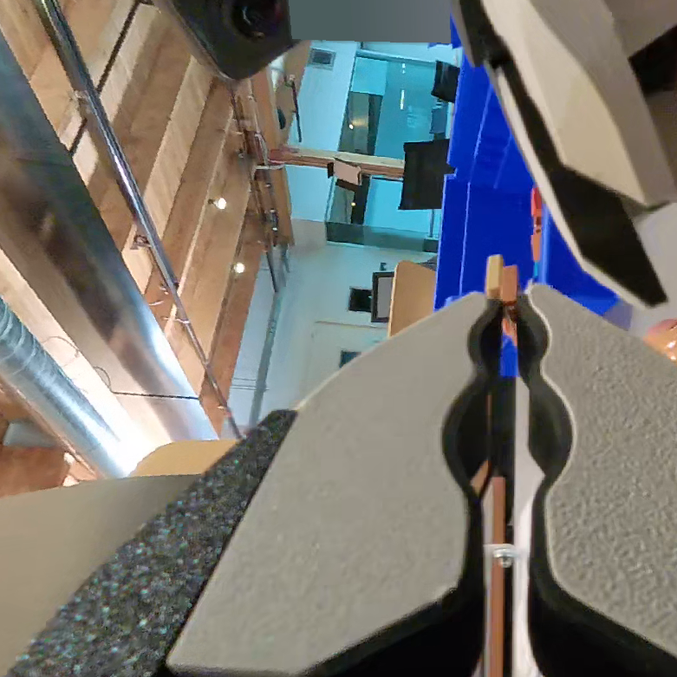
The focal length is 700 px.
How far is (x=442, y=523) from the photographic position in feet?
0.26

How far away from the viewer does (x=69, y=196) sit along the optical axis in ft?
11.47

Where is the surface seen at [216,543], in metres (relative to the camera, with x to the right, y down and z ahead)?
(-0.012, 0.022, 0.082)

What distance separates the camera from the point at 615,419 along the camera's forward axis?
0.287 ft

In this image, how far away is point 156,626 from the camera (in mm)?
74

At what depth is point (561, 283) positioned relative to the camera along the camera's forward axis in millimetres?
376

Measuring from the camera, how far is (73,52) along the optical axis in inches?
173.23

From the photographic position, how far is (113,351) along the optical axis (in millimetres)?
4716

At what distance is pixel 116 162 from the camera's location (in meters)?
5.01

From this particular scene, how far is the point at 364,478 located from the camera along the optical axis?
0.283ft

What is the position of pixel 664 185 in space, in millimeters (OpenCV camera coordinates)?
(61, -29, 119)
